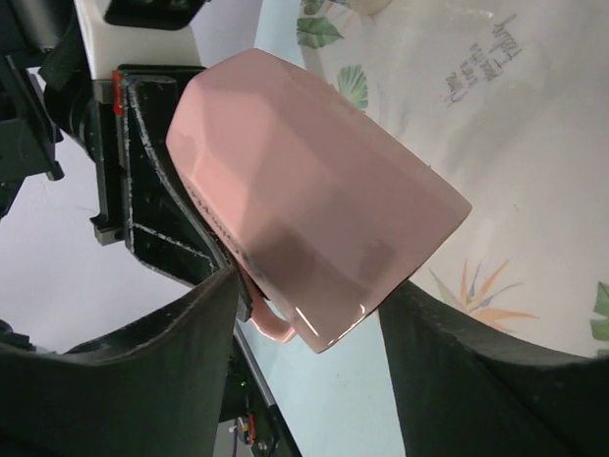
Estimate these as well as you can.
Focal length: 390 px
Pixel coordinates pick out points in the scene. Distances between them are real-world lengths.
The distance separating pixel (423, 11) and pixel (246, 379) is roughly 544 mm.
The depth of pixel (114, 316) is 805 mm.
The estimated distance from pixel (517, 281) to pixel (114, 316) is 794 mm.
